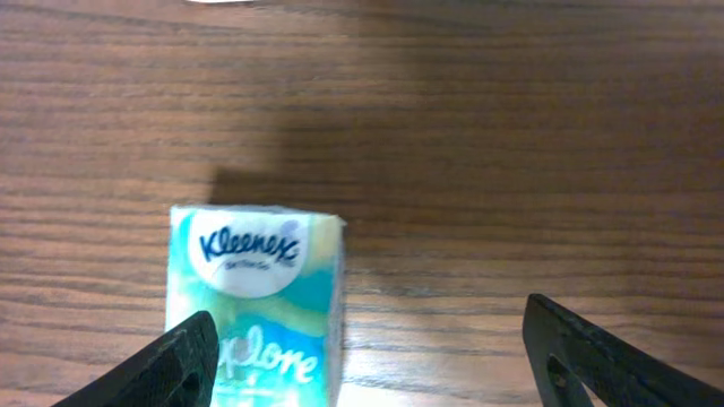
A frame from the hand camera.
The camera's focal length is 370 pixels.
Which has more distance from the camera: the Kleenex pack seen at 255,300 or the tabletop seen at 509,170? tabletop
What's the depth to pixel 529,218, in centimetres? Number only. 13.5
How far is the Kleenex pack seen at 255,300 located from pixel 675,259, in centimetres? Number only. 14.9
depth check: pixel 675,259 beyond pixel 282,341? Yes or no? Yes.
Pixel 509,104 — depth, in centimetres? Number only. 13.6
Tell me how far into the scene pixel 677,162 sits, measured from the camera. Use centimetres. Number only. 13.5
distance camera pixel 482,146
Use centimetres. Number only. 13.5
